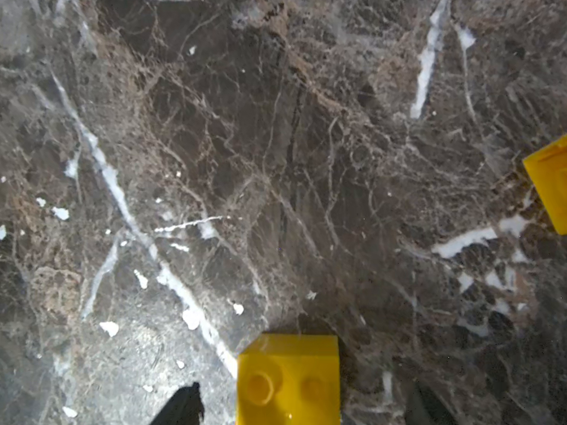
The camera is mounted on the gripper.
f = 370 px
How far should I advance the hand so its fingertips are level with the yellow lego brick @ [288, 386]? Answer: 1.4 cm forward.
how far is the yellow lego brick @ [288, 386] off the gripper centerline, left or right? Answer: Estimate: 0.3 cm left.
